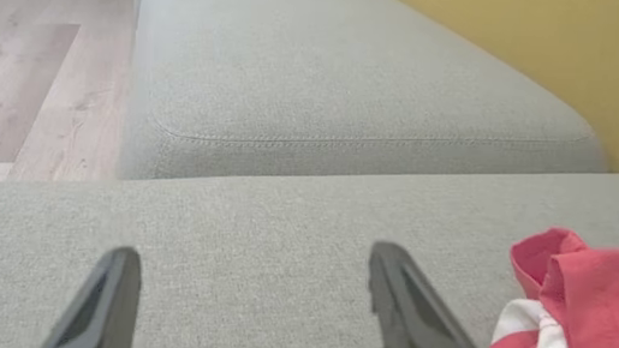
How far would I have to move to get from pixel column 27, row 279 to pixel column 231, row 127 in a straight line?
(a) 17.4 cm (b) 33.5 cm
b

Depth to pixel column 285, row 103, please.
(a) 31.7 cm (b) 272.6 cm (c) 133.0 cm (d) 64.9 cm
d

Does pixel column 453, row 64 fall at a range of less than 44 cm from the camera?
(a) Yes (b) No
b

